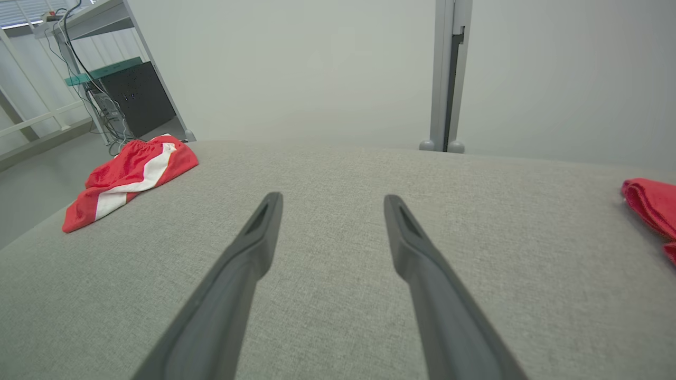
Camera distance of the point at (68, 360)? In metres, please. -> That's 0.211 metres.
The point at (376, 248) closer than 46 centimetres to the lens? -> yes
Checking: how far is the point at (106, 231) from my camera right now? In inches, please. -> Depth: 13.6 inches.
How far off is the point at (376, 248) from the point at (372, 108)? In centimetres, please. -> Best guess: 51.9 centimetres.
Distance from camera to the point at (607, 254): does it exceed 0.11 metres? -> yes
